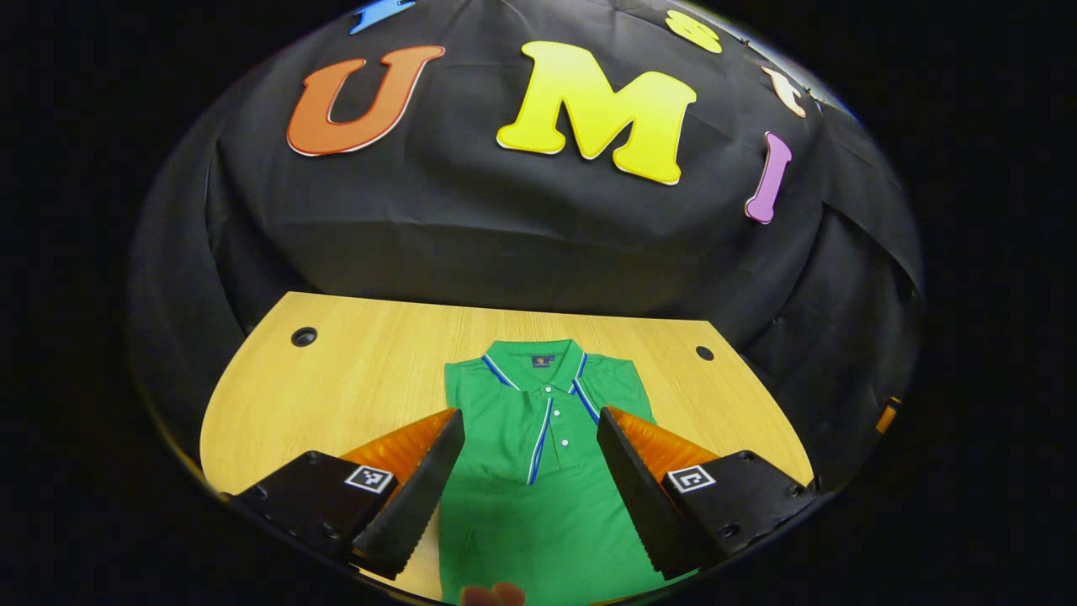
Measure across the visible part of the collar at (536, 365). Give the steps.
Actual size ≈ 15.1 cm
Edge pixels: (488, 365), (582, 365)
Size in the image = 582 - 488 = 94 px
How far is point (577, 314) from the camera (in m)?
0.58
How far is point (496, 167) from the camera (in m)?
0.37
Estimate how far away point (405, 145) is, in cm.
31.8
